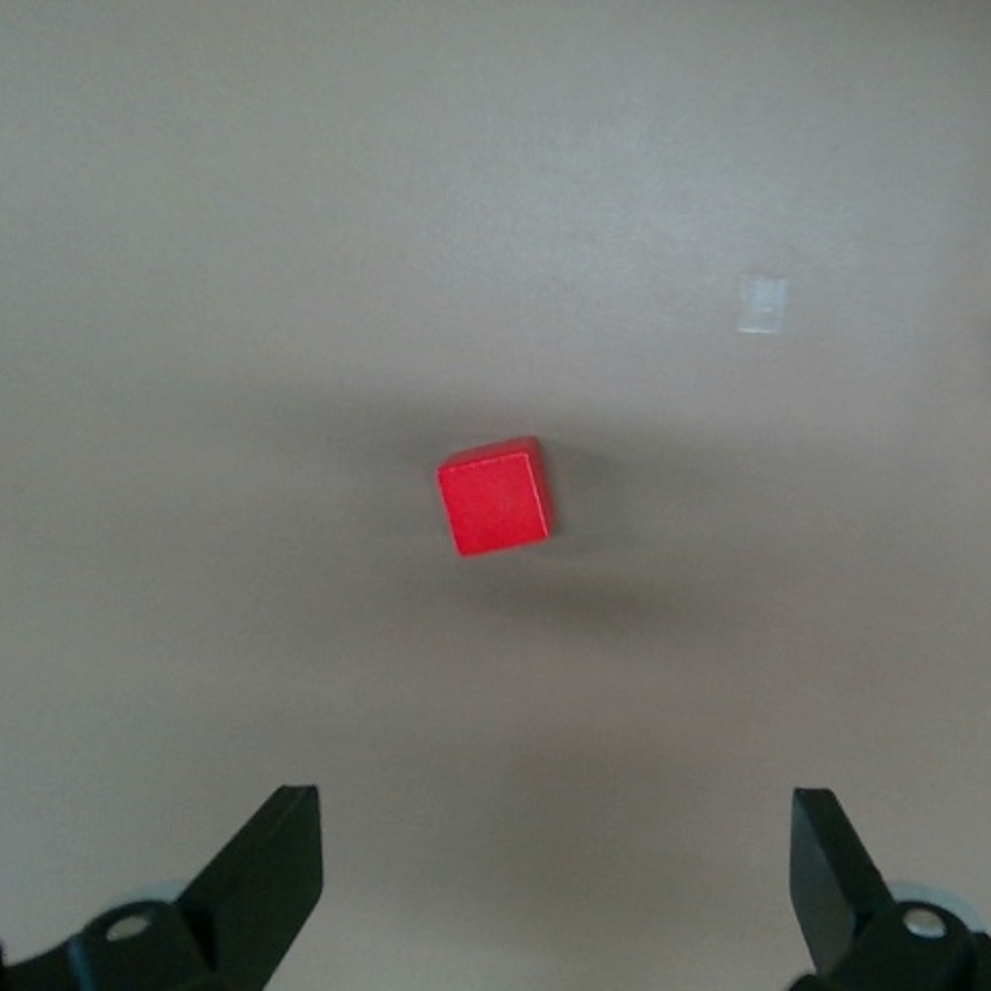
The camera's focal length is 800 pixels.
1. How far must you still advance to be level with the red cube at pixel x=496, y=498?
The red cube at pixel x=496, y=498 is 10 inches ahead.
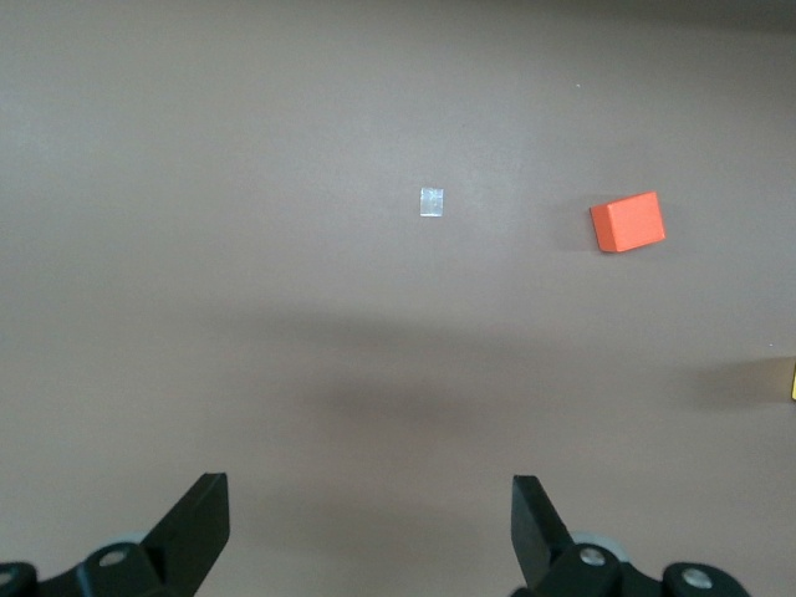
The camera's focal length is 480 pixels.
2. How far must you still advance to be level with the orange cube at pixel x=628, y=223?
The orange cube at pixel x=628, y=223 is 13 inches ahead.
